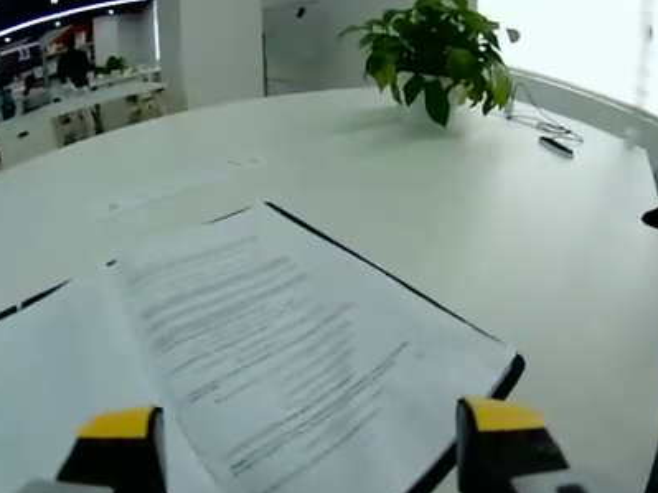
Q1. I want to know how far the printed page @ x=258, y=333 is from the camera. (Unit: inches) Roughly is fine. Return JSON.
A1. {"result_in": 9}

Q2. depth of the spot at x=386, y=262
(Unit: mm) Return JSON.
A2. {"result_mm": 310}

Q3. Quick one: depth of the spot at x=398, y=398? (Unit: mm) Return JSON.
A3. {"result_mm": 180}

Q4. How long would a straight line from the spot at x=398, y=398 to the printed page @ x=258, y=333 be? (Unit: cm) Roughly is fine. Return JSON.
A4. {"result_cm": 10}

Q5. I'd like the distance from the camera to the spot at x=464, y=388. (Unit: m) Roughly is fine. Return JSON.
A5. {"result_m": 0.18}

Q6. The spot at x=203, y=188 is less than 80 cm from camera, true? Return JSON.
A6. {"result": true}

